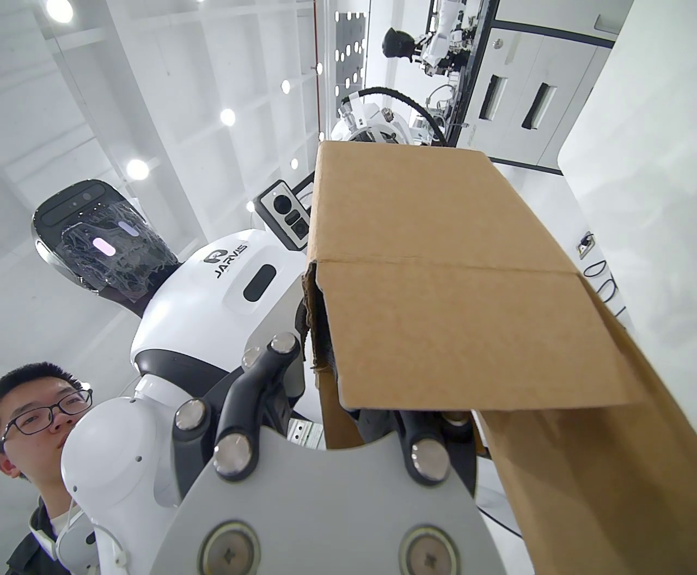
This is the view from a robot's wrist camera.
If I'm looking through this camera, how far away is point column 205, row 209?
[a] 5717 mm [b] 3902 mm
[b]
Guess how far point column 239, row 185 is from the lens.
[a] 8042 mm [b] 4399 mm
[b]
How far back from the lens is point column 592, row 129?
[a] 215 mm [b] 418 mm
[b]
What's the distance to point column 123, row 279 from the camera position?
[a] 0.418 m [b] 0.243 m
[a]
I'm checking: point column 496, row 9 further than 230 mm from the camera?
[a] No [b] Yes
[b]
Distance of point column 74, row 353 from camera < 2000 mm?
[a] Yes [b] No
[b]
